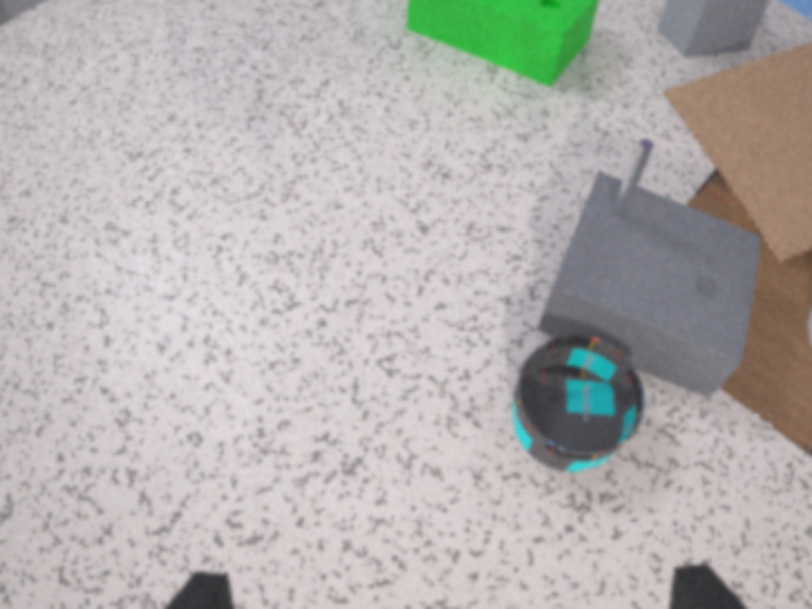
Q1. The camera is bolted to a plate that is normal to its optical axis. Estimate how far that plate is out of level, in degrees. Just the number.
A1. 33

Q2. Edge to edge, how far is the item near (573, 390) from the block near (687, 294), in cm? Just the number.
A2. 0.9

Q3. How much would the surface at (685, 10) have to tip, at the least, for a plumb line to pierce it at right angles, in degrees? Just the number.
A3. 90

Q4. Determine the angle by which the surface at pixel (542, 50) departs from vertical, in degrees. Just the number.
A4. 0

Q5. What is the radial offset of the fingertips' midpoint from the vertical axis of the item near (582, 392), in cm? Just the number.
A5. 11.9

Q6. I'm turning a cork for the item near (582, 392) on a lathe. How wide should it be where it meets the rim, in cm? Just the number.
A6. 5.4

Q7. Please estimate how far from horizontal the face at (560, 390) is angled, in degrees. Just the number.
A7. 0

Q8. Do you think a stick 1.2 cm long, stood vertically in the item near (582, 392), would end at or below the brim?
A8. Yes.

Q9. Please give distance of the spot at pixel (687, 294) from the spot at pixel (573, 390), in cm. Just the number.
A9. 6.8

